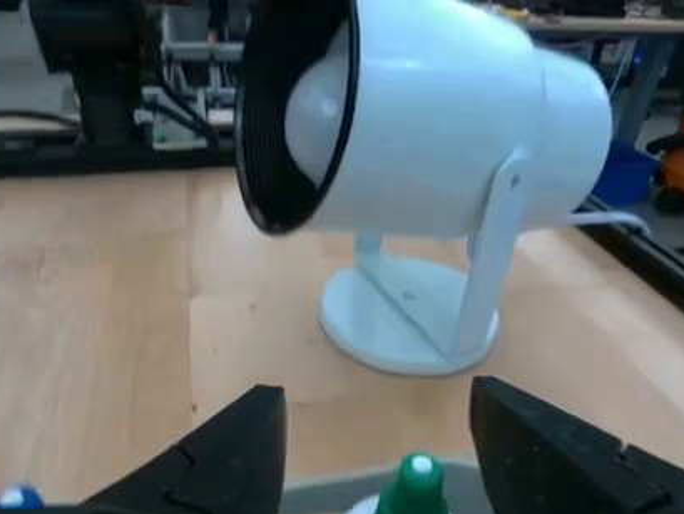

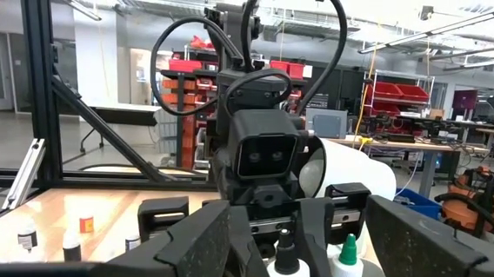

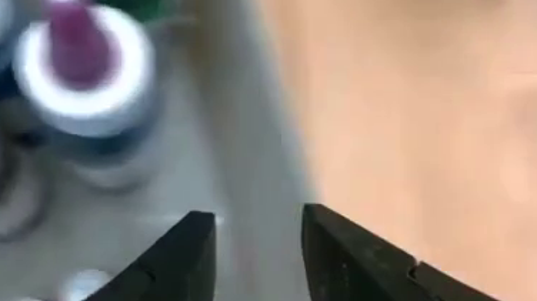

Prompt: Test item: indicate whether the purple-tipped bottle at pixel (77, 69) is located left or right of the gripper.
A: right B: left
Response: B

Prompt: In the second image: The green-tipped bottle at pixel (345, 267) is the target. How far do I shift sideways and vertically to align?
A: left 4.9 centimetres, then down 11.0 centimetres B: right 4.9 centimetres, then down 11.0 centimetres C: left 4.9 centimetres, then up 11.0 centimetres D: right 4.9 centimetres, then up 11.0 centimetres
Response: B

